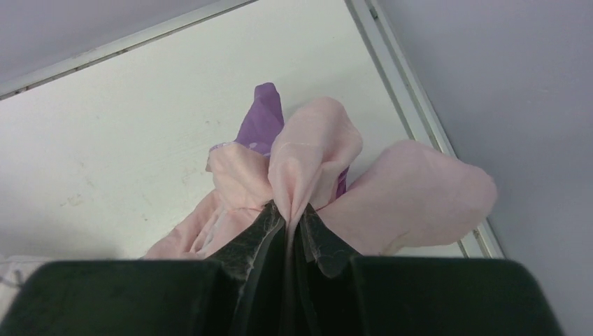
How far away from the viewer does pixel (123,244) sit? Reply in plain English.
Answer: In camera coordinates, pixel (123,244) has a depth of 45.0 centimetres.
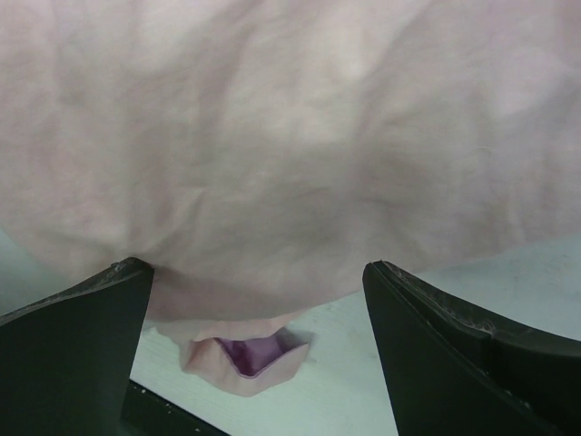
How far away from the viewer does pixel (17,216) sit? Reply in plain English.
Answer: In camera coordinates, pixel (17,216) has a depth of 13.0 centimetres.
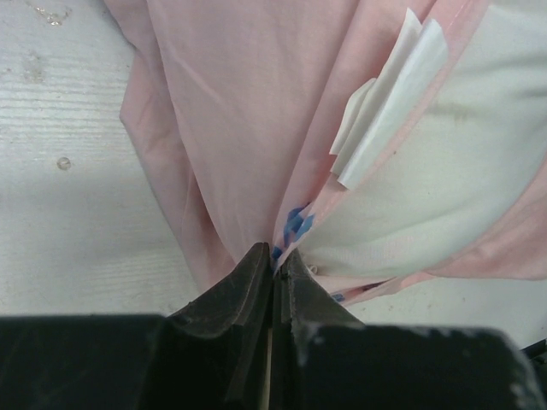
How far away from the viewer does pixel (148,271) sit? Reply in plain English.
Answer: In camera coordinates, pixel (148,271) has a depth of 23.4 centimetres.
